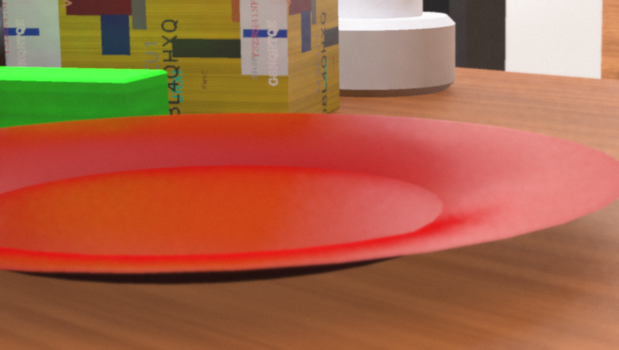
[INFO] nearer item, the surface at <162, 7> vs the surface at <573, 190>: surface at <573, 190>
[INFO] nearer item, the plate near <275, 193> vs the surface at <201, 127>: plate near <275, 193>
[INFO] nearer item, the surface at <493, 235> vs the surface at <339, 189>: surface at <493, 235>
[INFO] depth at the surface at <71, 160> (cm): 42.2
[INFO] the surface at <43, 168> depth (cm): 41.4
